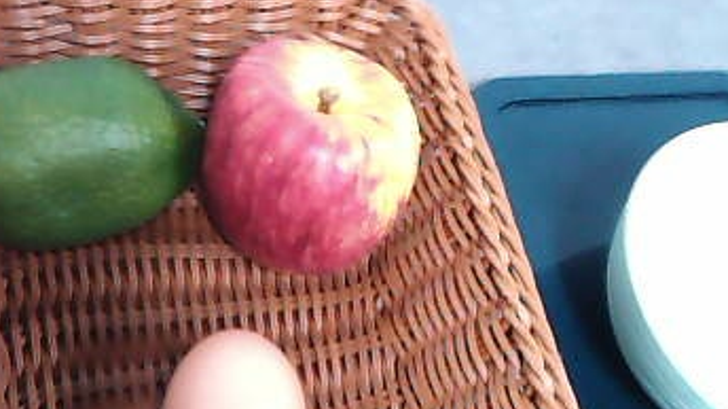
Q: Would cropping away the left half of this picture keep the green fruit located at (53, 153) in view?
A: No
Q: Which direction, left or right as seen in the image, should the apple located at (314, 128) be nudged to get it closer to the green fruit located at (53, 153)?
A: Left
